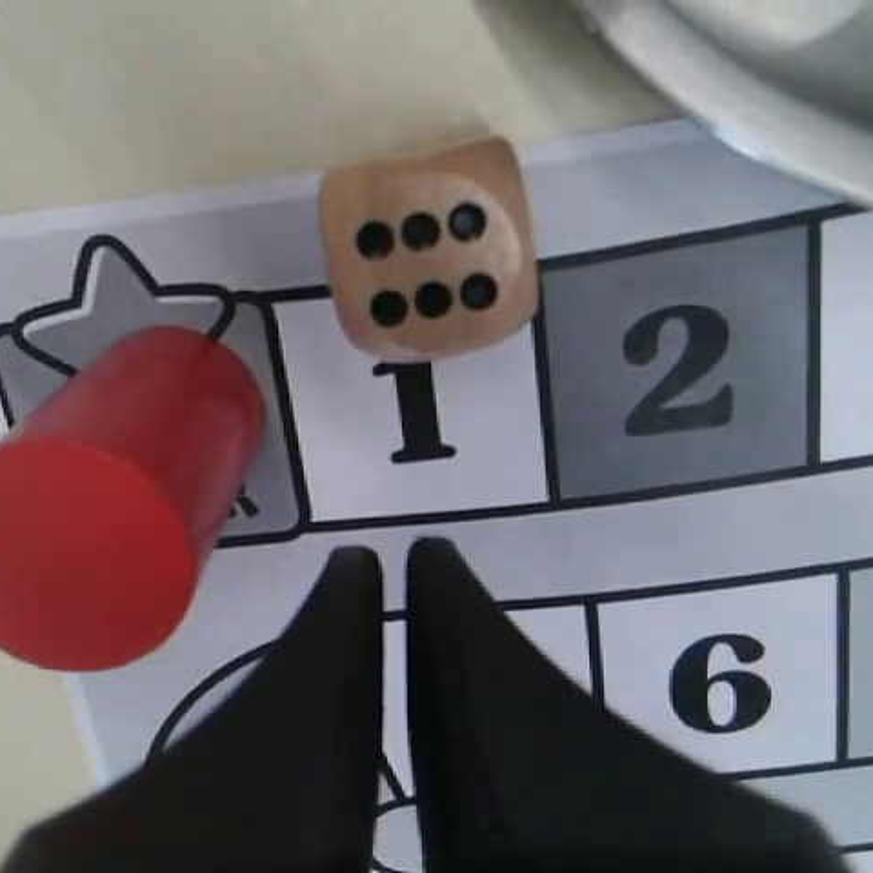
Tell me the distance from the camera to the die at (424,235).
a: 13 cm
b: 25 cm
a
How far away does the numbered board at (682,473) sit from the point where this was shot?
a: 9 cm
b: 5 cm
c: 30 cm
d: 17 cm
d
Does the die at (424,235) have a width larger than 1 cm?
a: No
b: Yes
b
